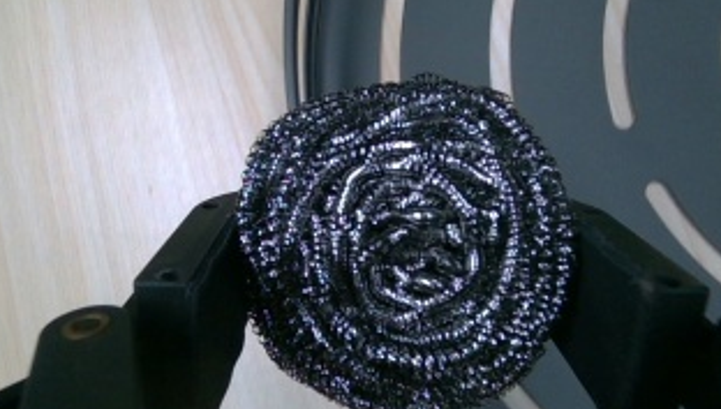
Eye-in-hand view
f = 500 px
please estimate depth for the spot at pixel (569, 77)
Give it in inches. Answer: 7.2 inches.
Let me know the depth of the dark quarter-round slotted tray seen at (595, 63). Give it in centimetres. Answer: 18.2 centimetres.
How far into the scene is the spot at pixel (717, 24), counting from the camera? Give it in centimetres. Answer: 18.0 centimetres.
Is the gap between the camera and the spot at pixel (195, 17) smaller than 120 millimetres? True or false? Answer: False.
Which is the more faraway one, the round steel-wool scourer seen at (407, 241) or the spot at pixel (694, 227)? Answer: The spot at pixel (694, 227).
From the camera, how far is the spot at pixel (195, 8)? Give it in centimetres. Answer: 19.6 centimetres.
